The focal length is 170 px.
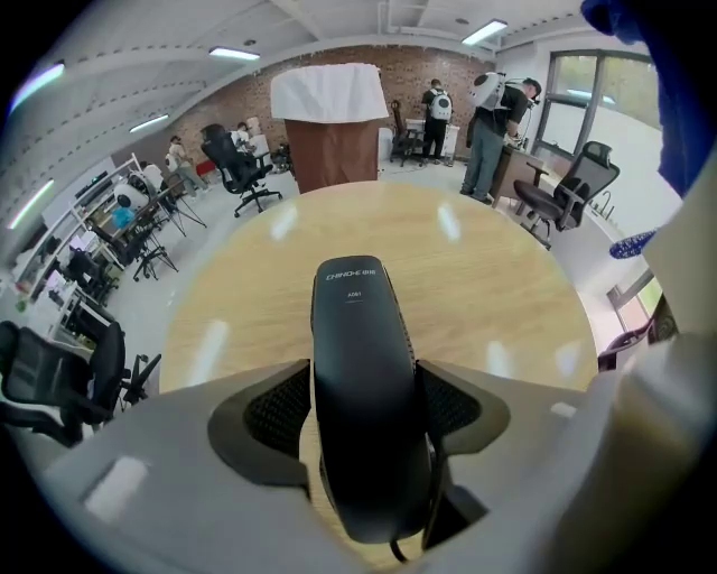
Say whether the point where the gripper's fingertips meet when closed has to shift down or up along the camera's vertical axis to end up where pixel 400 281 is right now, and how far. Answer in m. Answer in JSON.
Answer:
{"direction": "up", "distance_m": 0.053}

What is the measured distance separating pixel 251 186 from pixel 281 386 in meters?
2.34

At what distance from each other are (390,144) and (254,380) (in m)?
3.70

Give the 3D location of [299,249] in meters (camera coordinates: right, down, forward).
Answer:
(-0.089, -0.047, 0.236)

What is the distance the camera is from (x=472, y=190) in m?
1.73

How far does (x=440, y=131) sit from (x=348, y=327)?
381.7cm

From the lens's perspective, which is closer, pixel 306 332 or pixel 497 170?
pixel 306 332

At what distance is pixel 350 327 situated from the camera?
104mm

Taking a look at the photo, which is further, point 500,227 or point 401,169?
point 401,169

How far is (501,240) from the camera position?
229 millimetres

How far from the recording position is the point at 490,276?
19.0cm

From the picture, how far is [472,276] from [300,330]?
0.21m

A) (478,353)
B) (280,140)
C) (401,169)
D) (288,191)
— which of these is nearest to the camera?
(478,353)

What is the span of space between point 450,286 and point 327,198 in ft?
0.93

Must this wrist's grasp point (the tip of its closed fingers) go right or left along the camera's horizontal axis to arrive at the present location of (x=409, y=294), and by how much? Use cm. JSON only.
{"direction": "right", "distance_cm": 4.6}

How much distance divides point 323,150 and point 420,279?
28.00 inches

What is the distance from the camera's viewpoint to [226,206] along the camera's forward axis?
2.06m

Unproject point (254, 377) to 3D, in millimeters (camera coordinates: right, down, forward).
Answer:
(-56, 50, 73)

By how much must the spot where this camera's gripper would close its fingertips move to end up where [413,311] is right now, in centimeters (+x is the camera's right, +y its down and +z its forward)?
(4.7, -2.3, 6.0)

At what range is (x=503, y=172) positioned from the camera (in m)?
1.31

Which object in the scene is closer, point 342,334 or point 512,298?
point 342,334

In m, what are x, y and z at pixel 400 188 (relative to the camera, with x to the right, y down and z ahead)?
(0.087, -0.203, 0.340)

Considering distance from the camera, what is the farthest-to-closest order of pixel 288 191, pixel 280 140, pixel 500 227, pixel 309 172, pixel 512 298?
1. pixel 280 140
2. pixel 288 191
3. pixel 309 172
4. pixel 500 227
5. pixel 512 298

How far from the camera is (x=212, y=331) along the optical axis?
16.2cm

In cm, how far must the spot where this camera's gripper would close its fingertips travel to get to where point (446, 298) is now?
11.5

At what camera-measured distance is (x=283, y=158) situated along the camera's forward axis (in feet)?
8.95

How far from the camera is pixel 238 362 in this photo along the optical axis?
0.14 meters
